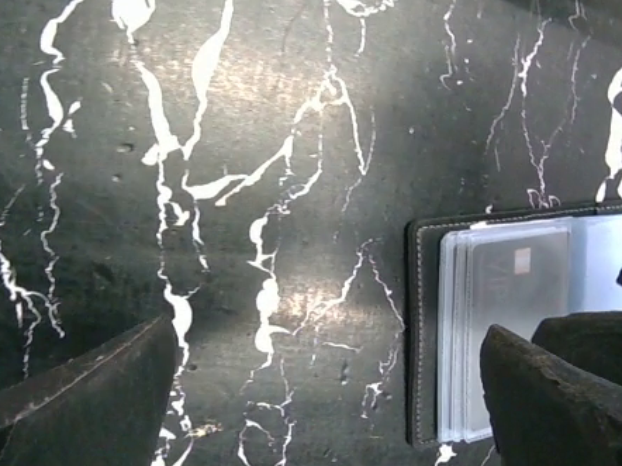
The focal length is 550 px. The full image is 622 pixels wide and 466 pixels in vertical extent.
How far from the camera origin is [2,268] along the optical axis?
0.583 ft

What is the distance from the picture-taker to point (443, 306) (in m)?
0.230

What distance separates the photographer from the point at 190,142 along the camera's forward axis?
0.193m

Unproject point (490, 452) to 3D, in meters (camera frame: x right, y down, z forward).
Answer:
(0.087, 0.107, 0.259)

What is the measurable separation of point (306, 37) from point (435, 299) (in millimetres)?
117

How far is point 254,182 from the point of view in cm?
20.2

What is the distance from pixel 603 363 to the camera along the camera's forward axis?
0.535 feet

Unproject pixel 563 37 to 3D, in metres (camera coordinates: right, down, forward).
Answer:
(0.110, -0.085, 0.241)

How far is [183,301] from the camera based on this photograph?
199mm

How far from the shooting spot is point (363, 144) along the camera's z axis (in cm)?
21.5

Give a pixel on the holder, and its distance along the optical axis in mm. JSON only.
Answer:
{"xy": [425, 335], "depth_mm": 234}

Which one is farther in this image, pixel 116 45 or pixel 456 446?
pixel 456 446

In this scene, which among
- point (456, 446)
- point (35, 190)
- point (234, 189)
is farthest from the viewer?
point (456, 446)

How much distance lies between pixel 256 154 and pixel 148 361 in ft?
0.309

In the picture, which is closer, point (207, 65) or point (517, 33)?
point (207, 65)

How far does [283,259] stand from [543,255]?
11.7 centimetres

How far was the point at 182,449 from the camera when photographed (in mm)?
206

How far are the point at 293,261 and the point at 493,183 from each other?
0.095 m
